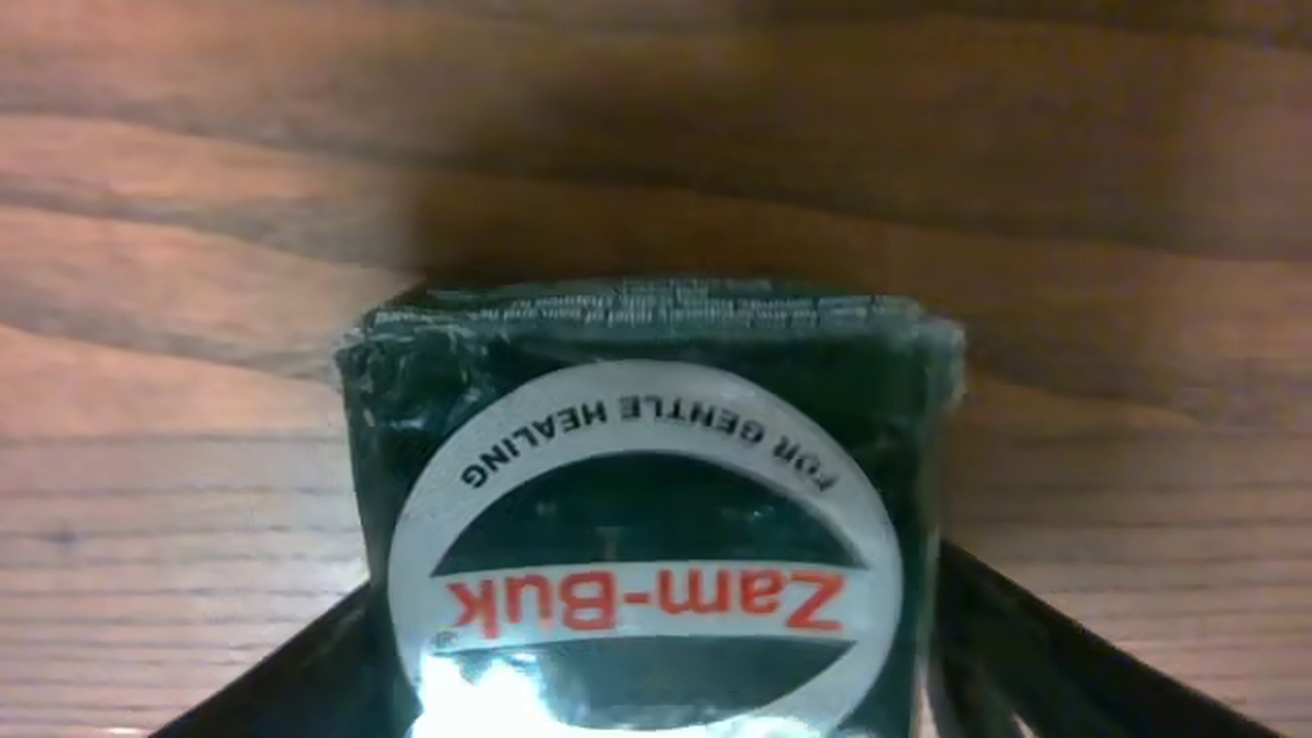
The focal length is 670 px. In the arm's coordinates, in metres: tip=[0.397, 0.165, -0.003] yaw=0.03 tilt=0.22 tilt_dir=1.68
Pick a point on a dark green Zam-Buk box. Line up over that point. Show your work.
Dark green Zam-Buk box: pixel (646, 441)
Going straight down, the gripper lands at: (648, 610)
Offset right in the picture ≈ 0.000 m
Offset up in the picture ≈ 0.032 m
Picture right, in the arm's axes = (cos(yaw), sin(yaw)) = (cos(0.03), sin(0.03)) = (1.000, 0.030)
Picture up, in the arm's axes = (-sin(yaw), cos(yaw)) = (-0.030, 1.000)
Move = offset right × picture right + offset up × picture up = 0.000 × (1.000, 0.030) + 0.032 × (-0.030, 1.000) = (-0.001, 0.032) m
New position = tip + move = (0.397, 0.165) + (-0.001, 0.032) = (0.396, 0.197) m
Distance to move = √((-0.001)² + 0.032²) = 0.032 m
Already lined up (within 0.02 m)? 0.032 ≥ 0.02, so no
